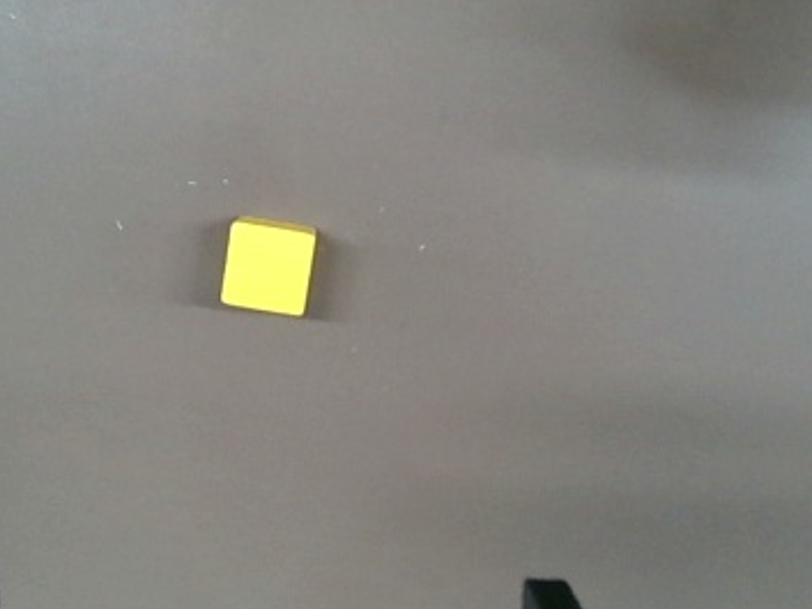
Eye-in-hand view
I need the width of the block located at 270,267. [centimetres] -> 5.2
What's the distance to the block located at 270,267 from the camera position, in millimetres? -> 519
